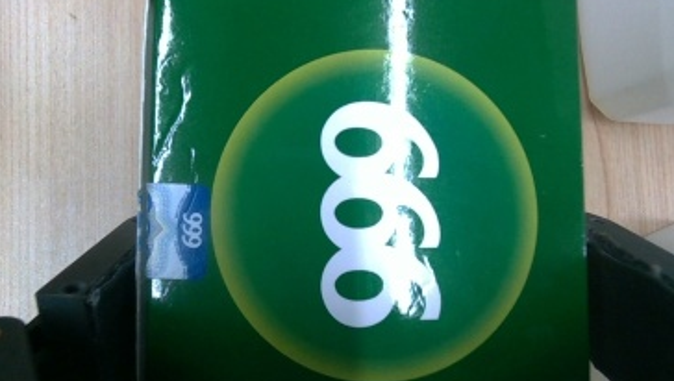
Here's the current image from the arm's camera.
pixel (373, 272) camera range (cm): 6
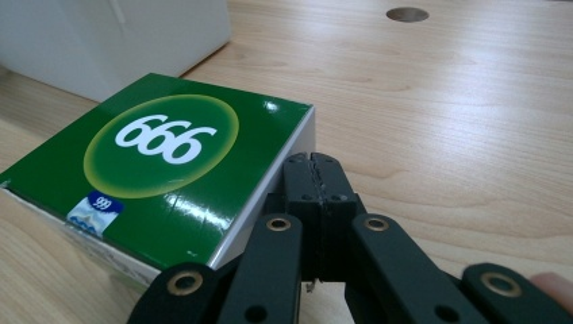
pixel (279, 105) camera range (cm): 12
